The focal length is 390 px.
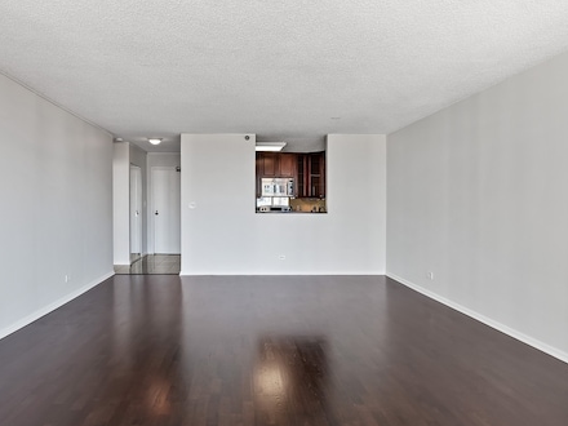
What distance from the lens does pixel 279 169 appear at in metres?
9.43

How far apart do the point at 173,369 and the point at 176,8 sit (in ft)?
8.39

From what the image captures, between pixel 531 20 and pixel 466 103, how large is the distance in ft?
6.61

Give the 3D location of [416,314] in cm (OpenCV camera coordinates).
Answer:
(151, 118, 469)

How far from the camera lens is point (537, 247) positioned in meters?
3.76

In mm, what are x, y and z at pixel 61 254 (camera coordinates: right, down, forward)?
(-2849, 536, 4664)

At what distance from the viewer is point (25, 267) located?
12.6 ft

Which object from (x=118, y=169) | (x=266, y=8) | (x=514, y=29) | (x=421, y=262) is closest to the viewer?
(x=266, y=8)

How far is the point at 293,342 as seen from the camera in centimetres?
357

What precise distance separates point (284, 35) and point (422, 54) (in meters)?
1.26

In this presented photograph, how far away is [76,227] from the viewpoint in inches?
202

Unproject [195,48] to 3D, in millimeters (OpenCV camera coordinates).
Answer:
(-725, -1326, 3083)

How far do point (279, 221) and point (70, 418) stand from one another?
515cm

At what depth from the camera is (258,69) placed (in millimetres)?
3604

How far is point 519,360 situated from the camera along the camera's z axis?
11.1 feet

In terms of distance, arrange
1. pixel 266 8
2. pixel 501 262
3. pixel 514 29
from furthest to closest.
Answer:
pixel 501 262
pixel 514 29
pixel 266 8

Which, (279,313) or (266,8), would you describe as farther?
(279,313)

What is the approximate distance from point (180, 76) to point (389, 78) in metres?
2.07

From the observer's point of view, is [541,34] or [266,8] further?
[541,34]

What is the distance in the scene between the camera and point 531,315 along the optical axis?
12.5 ft

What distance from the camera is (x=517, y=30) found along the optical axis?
3010 mm

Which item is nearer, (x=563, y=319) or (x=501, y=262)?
(x=563, y=319)

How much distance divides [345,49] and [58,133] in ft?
11.9
